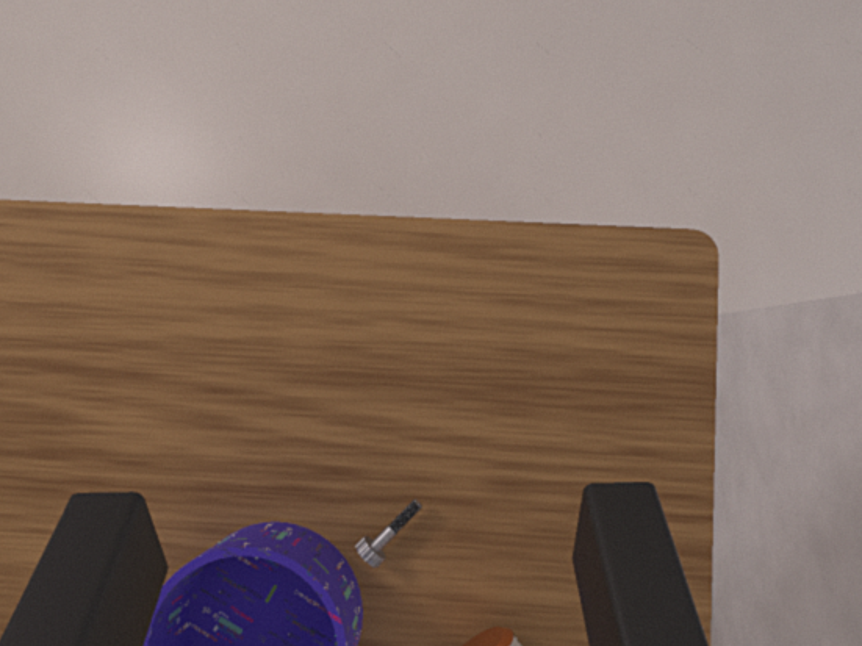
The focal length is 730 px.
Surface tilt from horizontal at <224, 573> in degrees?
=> ~0 degrees
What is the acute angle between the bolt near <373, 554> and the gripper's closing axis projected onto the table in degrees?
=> ~44 degrees
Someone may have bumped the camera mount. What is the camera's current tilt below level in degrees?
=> ~86 degrees
